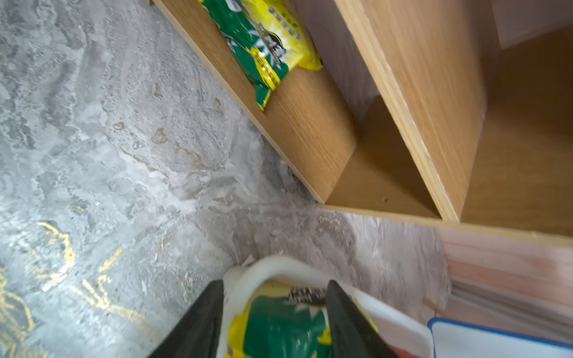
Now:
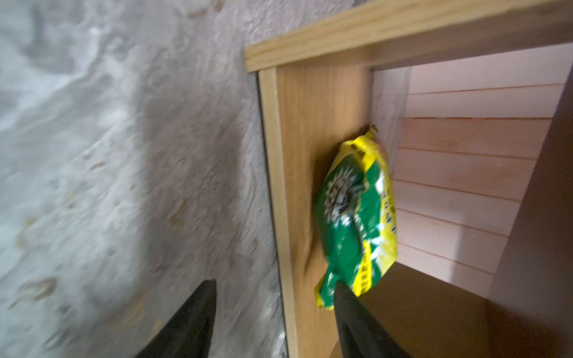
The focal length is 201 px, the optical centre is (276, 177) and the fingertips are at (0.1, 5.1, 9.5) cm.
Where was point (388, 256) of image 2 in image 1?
[293, 54]
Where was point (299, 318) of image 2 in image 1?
[277, 139]
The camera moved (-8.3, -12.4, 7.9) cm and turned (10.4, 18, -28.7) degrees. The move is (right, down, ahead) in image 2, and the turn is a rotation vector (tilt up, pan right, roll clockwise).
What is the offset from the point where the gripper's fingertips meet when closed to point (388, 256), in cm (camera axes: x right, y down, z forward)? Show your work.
In image 1: (293, 54)
Lens distortion: small, but non-square pixels can throw off triangulation
Estimated depth: about 13.4 cm
Right of the camera: about 7.6 cm
Down from the camera: about 5.0 cm
From the fingertips = (right, down, depth) - fingertips = (7.6, 5.0, 13.4) - (0.1, 5.1, 9.5) = (7.5, -0.1, 3.9) cm
Would closing now pinch that exact spot? no
